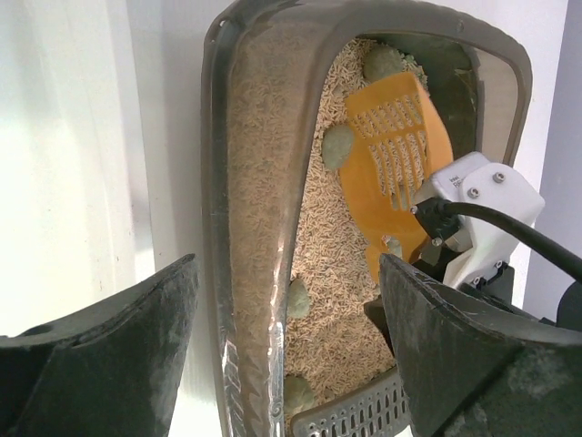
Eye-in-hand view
Measured at the fingertips, my distance to the orange slotted scoop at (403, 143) is 5.3 in.
